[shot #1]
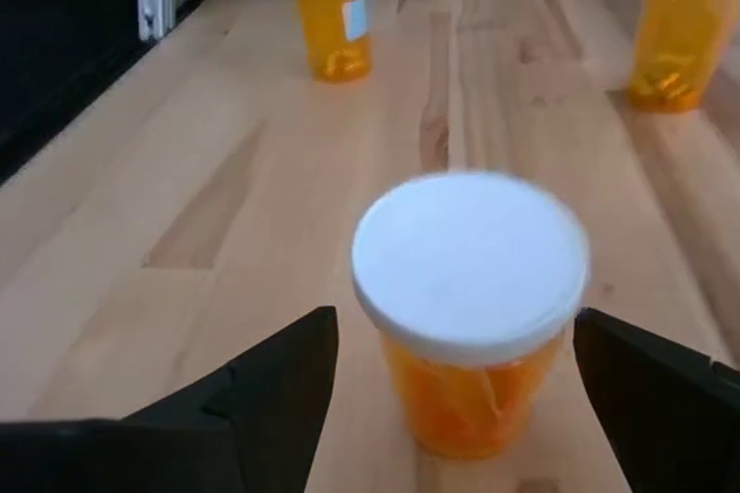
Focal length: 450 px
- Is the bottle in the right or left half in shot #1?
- Right.
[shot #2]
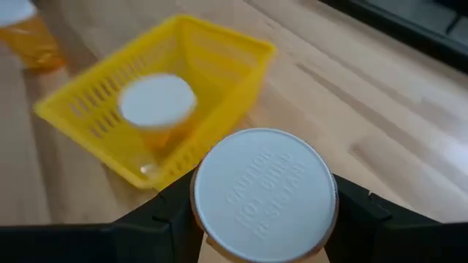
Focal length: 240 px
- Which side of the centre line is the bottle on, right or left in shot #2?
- Left.
